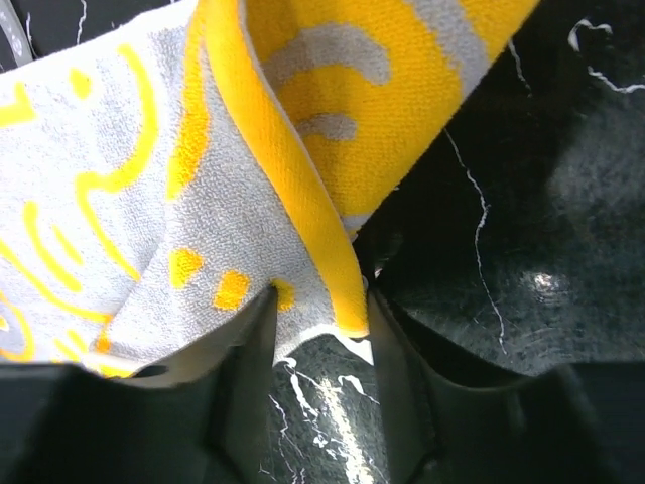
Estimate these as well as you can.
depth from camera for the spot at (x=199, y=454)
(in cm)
roughly 6.1 cm
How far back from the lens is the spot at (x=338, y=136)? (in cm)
roughly 10.8 cm
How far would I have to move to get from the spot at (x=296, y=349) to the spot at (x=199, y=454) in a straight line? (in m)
roughly 0.119 m
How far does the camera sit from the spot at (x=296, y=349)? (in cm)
roughly 17.9 cm
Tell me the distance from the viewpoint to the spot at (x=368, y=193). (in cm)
roughly 11.5 cm
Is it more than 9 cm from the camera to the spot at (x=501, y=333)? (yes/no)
yes
